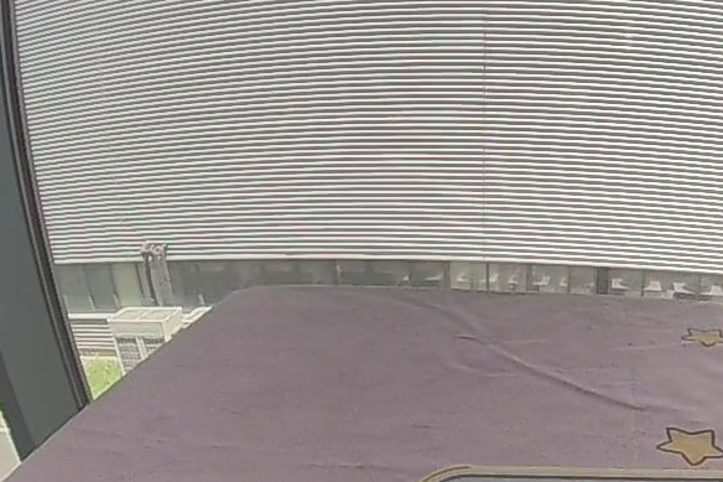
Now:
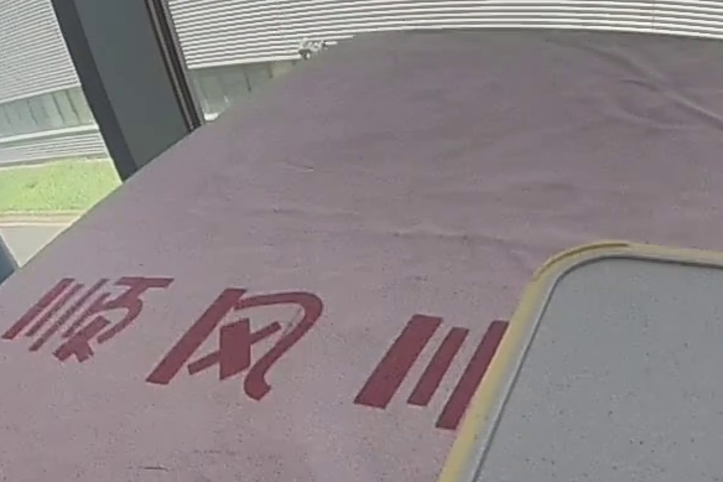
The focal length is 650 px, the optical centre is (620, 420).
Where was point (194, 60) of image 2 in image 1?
[59, 255]
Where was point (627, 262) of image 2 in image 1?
[469, 477]
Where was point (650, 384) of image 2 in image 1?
out of view
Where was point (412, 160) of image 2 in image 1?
[310, 404]
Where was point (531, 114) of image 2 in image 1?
[392, 364]
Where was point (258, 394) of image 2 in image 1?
out of view
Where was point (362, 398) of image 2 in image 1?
out of view
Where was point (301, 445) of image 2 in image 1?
out of view
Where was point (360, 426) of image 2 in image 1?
out of view
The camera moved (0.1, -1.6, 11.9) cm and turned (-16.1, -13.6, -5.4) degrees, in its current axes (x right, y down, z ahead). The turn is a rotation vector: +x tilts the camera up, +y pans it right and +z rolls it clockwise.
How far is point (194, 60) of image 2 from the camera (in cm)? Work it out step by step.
Match in image 1: (59, 255)
Lens distortion: too large to triangulate
Depth by eye ≈ 89.9 cm
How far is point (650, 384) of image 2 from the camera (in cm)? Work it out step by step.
Match in image 1: out of view, so can't triangulate
Depth by eye ≈ 16.4 cm
